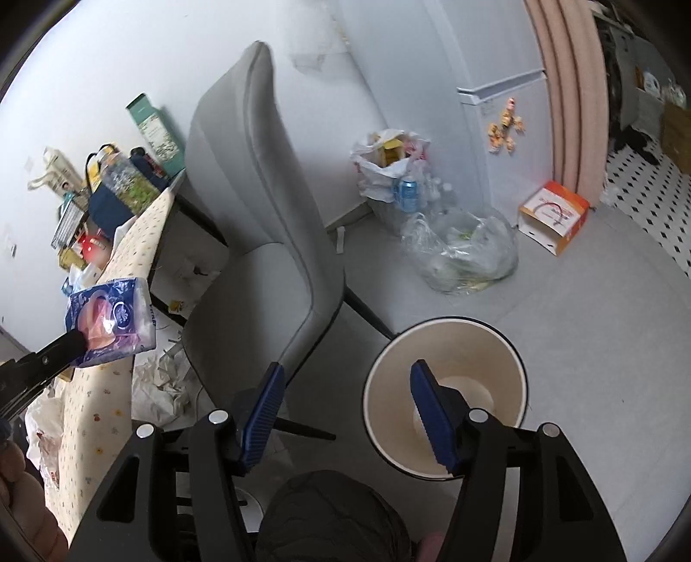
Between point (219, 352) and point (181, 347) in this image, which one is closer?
point (219, 352)

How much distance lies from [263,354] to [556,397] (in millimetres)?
764

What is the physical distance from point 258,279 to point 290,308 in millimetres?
161

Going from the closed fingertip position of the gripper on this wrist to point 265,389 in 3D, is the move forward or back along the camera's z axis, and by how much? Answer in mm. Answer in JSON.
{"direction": "back", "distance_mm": 37}

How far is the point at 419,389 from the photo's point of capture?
0.101m

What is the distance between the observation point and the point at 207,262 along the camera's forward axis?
3.692 feet

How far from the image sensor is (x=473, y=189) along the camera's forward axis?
29.93 inches

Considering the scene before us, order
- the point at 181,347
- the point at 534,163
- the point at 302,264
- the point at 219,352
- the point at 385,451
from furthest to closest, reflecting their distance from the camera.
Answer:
the point at 181,347 → the point at 534,163 → the point at 219,352 → the point at 302,264 → the point at 385,451

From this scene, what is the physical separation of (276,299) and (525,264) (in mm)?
820

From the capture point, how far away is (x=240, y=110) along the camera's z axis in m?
0.274

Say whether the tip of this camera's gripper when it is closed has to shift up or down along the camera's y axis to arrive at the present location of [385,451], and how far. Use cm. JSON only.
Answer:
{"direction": "down", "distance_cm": 17.7}

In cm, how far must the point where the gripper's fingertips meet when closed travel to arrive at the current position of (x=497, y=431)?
8.0

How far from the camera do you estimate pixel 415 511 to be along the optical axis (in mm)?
535

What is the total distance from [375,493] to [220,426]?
0.346 m

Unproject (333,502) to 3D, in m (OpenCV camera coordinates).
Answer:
(-0.014, 0.247, 0.247)

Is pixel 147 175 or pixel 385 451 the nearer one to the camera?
pixel 385 451

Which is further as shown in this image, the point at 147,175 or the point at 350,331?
the point at 350,331

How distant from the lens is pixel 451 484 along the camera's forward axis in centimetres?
54.2

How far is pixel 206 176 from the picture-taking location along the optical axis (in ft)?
1.874

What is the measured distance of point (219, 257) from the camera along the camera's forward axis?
1136 mm

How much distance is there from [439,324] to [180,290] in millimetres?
1196

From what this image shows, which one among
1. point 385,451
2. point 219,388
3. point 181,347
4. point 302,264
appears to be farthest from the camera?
point 181,347

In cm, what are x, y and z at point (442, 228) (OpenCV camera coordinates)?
(30.3, -21.4, 77.8)

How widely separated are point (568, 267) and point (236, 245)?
110.4 cm

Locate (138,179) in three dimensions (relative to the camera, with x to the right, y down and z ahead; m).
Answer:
(-0.494, -0.281, 0.444)

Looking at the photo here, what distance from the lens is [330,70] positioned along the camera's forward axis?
2.404 feet

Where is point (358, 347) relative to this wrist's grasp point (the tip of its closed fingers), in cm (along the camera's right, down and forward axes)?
(4.3, 13.9, 77.9)
